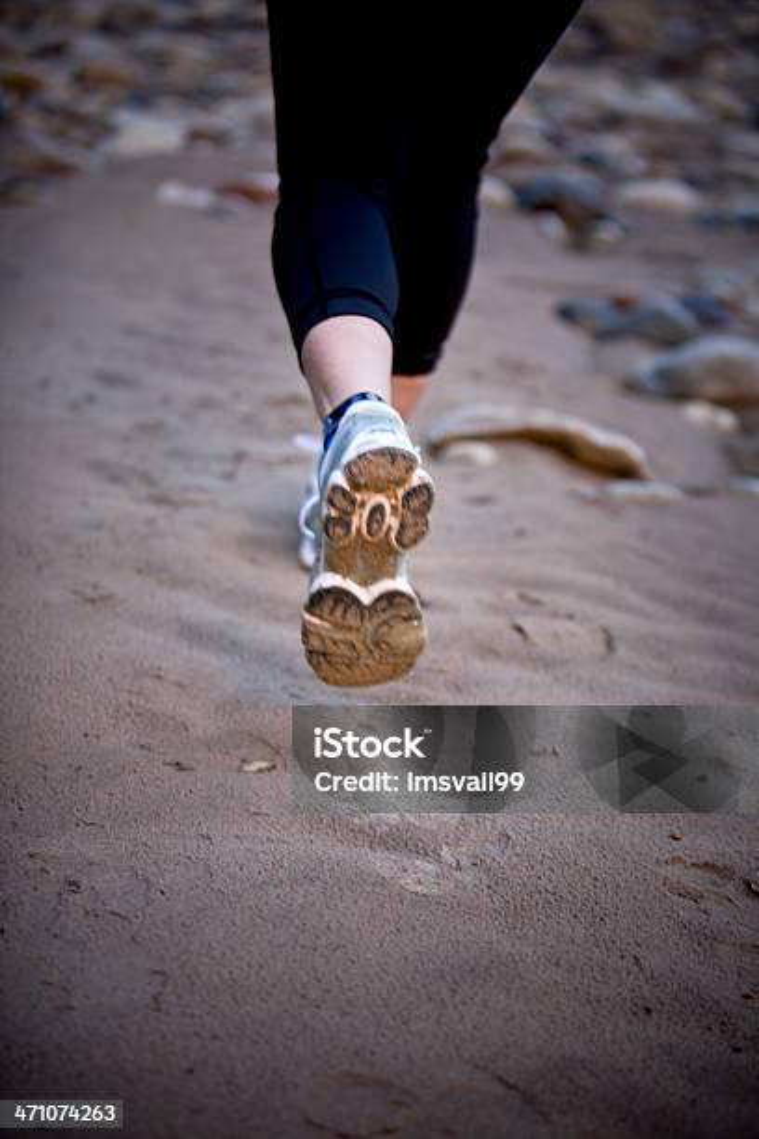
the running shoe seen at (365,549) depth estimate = 115 cm.
